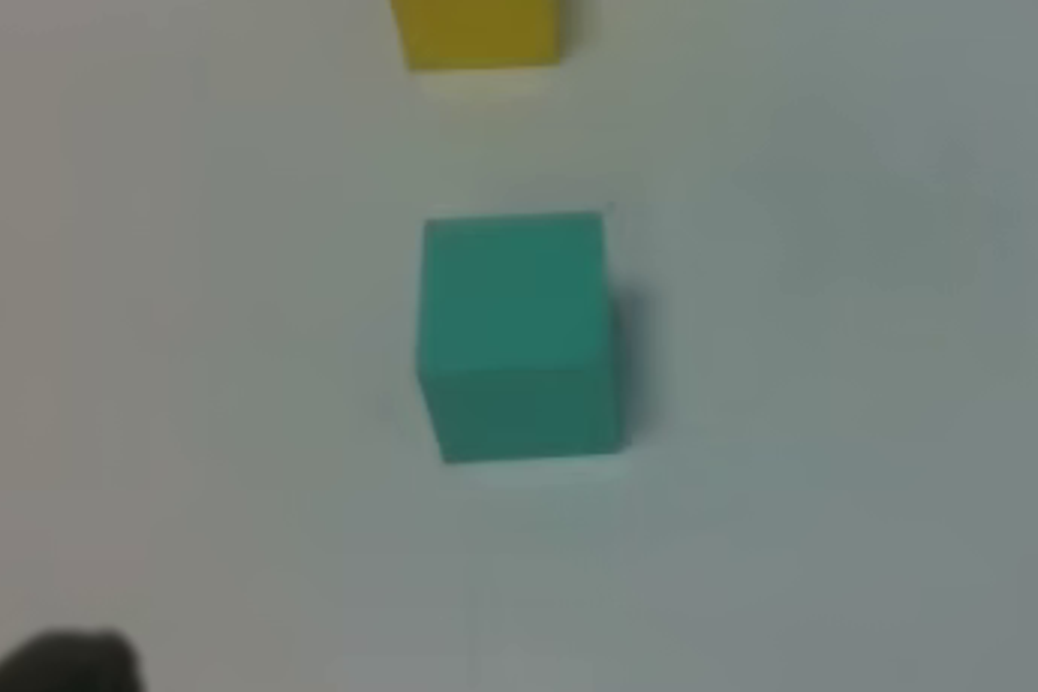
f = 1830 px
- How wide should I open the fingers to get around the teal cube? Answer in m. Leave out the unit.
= 0.040
